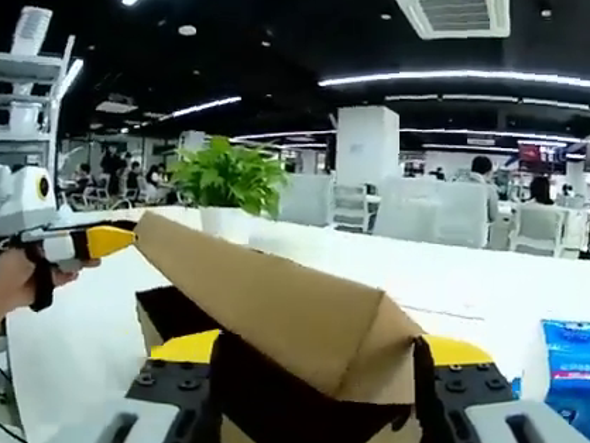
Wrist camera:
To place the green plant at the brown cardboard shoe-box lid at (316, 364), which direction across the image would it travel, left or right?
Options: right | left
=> right
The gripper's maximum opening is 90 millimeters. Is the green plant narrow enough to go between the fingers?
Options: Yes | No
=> No
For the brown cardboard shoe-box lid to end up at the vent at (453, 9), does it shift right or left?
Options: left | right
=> right
